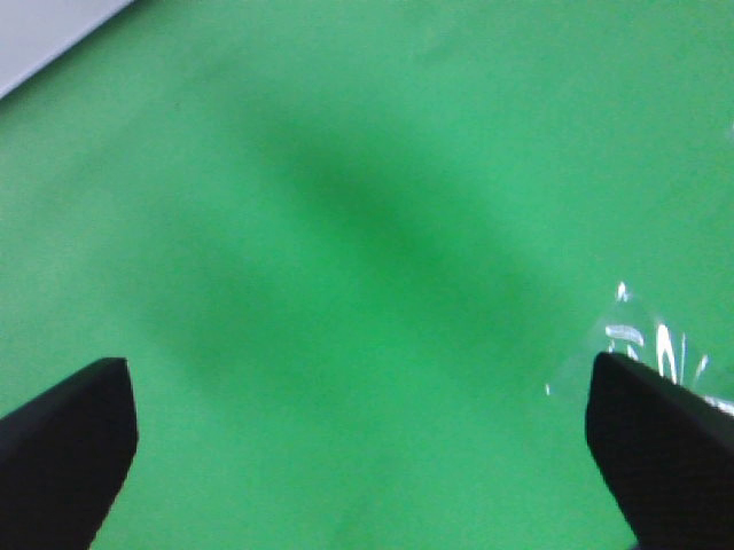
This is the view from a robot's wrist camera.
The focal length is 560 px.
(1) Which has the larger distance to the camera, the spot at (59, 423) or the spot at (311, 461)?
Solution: the spot at (311, 461)
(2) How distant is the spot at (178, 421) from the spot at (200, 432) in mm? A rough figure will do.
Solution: 11 millimeters
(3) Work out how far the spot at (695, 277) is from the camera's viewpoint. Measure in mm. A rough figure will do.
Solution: 274 millimeters
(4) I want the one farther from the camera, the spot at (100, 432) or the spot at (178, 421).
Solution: the spot at (178, 421)
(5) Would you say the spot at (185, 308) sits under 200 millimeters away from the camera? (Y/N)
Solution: N
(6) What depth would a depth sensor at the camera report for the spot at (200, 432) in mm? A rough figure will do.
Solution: 249 millimeters
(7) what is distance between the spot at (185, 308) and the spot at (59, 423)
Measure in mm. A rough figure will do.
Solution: 174 millimeters
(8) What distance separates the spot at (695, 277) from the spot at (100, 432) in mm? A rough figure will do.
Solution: 268 millimeters
